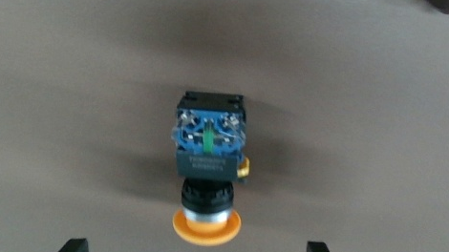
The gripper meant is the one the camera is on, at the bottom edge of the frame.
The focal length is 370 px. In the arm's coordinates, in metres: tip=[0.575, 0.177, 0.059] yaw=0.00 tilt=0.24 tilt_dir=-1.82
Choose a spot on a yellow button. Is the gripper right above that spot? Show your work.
Yellow button: pixel (207, 171)
Going straight down, the gripper lands at: (208, 204)
Error right in the image ≈ 0.000 m
Error up in the image ≈ 0.020 m
Image right, in the arm's axes = (cos(yaw), sin(yaw)) = (cos(0.00), sin(0.00)) = (1.000, 0.000)
Image up, in the arm's axes = (-sin(yaw), cos(yaw)) = (0.000, 1.000)
Move = error right × image right + error up × image up = 0.000 × (1.000, 0.000) + 0.020 × (0.000, 1.000) = (0.000, 0.020) m
Target = tip + move = (0.575, 0.177) + (0.000, 0.020) = (0.575, 0.197) m
Distance to move = √(0.000² + 0.020²) = 0.02000 m
Lined up (within 0.02 m)? 0.02000 ≥ 0.02, so no
